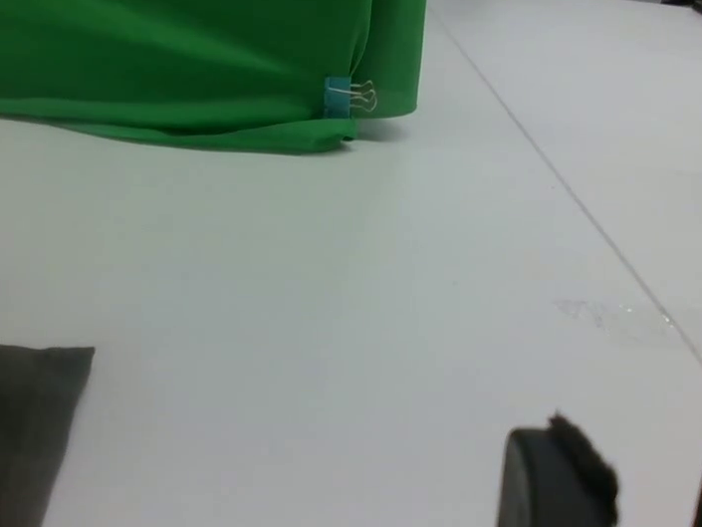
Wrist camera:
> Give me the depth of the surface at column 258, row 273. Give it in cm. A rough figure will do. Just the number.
49
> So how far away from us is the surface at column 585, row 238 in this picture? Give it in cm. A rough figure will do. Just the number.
58
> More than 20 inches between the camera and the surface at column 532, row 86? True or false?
true
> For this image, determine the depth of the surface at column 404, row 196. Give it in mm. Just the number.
600
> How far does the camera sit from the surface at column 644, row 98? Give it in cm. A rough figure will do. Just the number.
88
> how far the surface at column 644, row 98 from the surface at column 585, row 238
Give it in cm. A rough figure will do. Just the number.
35
